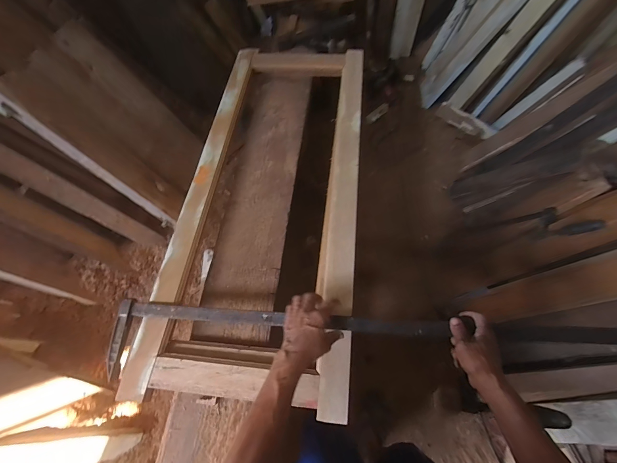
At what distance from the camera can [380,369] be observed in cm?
117.1

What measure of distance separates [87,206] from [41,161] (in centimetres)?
18.5

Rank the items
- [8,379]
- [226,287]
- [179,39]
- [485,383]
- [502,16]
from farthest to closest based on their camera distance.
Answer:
[179,39]
[502,16]
[8,379]
[226,287]
[485,383]

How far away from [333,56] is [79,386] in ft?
4.82

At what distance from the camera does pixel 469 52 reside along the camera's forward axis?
1.55 meters

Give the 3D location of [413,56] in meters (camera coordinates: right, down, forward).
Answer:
(0.742, -1.237, 2.040)

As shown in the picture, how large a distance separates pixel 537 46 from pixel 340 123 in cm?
115.8

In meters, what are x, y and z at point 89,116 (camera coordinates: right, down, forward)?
(-0.765, -0.401, 1.010)

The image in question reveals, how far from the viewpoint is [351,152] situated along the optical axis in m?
0.83

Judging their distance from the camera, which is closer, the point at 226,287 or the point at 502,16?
the point at 226,287

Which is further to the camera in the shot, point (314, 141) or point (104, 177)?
point (314, 141)

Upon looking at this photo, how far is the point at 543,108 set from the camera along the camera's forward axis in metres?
1.22

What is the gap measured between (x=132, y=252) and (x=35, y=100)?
0.58m

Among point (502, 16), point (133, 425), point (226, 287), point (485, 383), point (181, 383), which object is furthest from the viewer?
point (502, 16)

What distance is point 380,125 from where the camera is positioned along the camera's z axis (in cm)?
186.0

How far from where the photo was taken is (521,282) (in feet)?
3.87

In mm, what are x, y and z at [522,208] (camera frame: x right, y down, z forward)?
(893, -95, 1205)

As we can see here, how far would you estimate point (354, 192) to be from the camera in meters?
0.79

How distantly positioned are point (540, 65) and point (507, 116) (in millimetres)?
258

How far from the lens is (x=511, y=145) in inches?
50.26

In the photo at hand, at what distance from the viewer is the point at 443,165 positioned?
1.65m

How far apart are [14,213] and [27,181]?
0.11m

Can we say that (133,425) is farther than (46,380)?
Yes
